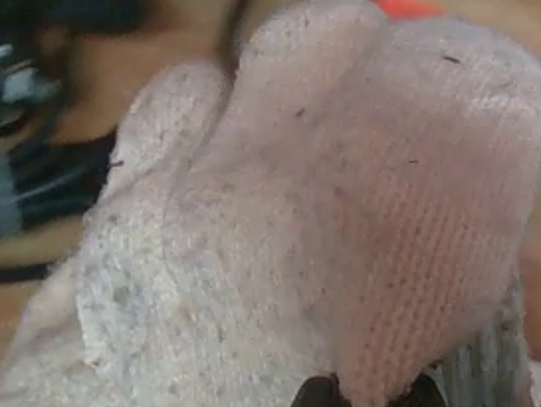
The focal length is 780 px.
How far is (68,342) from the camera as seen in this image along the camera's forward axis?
12.7cm

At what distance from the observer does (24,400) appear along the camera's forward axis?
0.408 feet

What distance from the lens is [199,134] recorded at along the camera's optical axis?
0.132m

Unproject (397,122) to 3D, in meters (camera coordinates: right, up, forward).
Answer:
(0.018, 0.012, 0.110)

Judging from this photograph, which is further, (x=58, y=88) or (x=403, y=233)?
(x=58, y=88)

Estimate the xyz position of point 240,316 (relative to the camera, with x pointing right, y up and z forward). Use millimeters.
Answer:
(-4, -15, 109)

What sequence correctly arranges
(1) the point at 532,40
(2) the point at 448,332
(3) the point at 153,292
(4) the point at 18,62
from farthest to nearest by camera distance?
(1) the point at 532,40, (4) the point at 18,62, (3) the point at 153,292, (2) the point at 448,332

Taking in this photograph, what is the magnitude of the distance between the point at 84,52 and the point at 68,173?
0.229 ft

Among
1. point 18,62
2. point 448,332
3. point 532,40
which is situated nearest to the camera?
point 448,332

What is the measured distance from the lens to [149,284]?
4.58 inches

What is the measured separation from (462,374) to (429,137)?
1.29 inches

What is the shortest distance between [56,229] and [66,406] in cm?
15.0

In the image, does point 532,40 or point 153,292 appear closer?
point 153,292

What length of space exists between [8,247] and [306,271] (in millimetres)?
178

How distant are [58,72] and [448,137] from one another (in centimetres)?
19.8

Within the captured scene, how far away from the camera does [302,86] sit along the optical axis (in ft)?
0.431

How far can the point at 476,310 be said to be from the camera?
3.67 inches

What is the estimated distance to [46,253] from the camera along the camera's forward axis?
26.0 cm

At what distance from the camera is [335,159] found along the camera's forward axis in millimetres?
110

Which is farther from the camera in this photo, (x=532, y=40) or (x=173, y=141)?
(x=532, y=40)

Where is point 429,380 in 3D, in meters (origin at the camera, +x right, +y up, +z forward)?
(0.018, -0.020, 0.089)

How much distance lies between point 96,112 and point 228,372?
196 millimetres

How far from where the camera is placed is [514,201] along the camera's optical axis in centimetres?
10.2
